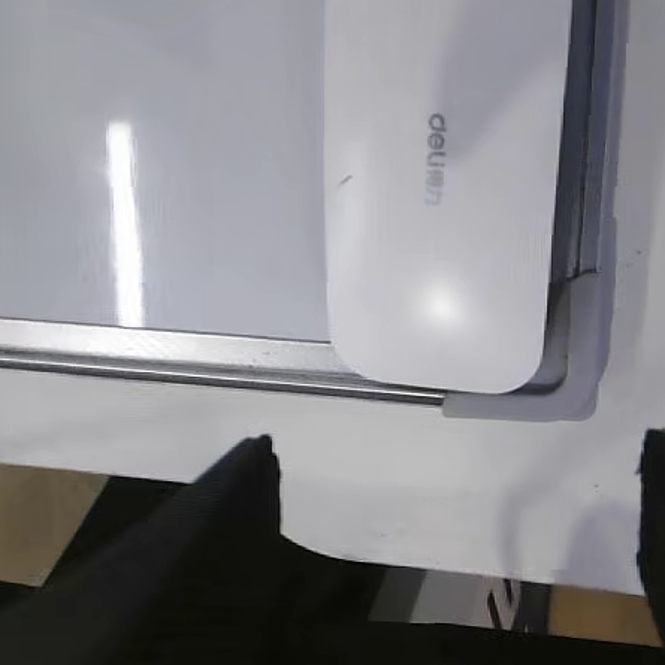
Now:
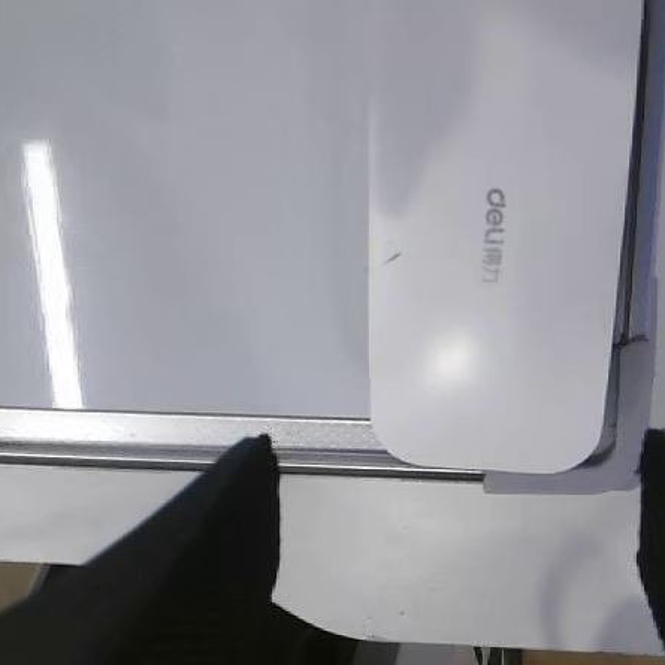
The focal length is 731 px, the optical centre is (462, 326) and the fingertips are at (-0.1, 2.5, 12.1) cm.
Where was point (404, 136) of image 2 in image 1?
[352, 64]
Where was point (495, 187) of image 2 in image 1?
[436, 112]
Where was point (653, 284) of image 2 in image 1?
[611, 224]
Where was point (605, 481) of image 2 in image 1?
[556, 410]
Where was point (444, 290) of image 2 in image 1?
[391, 212]
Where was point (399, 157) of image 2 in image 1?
[348, 84]
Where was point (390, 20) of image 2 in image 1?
out of view
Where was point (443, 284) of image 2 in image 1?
[389, 206]
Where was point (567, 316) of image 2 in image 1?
[505, 237]
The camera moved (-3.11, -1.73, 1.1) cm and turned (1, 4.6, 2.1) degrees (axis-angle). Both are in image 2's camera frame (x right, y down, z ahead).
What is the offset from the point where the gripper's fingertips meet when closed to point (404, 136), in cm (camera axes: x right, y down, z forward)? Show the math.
In image 1: (352, 64)
Lens distortion: small
Without the rotation = (352, 64) rotated by (-1, -4.6, -2.1) degrees = (283, 80)
Disparity in x = 283 - 404 = -121 px
Pixels from centre = 283 - 462 = -179 px
Depth = (focal length · move right - pixels from centre · move ahead) / disparity = (731 · (-3.11) - (-179) · 1.1) / (-121) = (-2273.41 - (-196.9)) / (-121) = -2076.51 / (-121) = 17.2 cm
Right of the camera = (x - centre x) · depth / focal length = (404 - 462) · 17.2 / 731 = -1.4 cm
Down from the camera = (y - centre y) · depth / focal length = (136 - 326) · 17.2 / 731 = -4.5 cm
From the fingertips = (right, down, depth) - fingertips = (-1.4, -4.5, 17.2) - (-0.1, 2.5, 12.1) = (-1.3, -7.0, 5.1) cm
Between the fingers? no
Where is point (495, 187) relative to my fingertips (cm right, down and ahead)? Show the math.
In image 1: (436, 112)
Lens distortion: small
Without the rotation = (436, 112) rotated by (-1, -4.6, -2.1) degrees = (370, 127)
Disparity in x = 370 - 495 = -125 px
Pixels from centre = 370 - 462 = -92 px
Depth = (focal length · move right - pixels from centre · move ahead) / disparity = (731 · (-3.11) - (-92) · 1.1) / (-125) = (-2273.41 - (-101.2)) / (-125) = -2172.21 / (-125) = 17.4 cm
Right of the camera = (x - centre x) · depth / focal length = (495 - 462) · 17.4 / 731 = 0.8 cm
Down from the camera = (y - centre y) · depth / focal length = (187 - 326) · 17.4 / 731 = -3.3 cm
From the fingertips = (right, down, depth) - fingertips = (0.8, -3.3, 17.4) - (-0.1, 2.5, 12.1) = (0.9, -5.8, 5.3) cm
Between the fingers? no
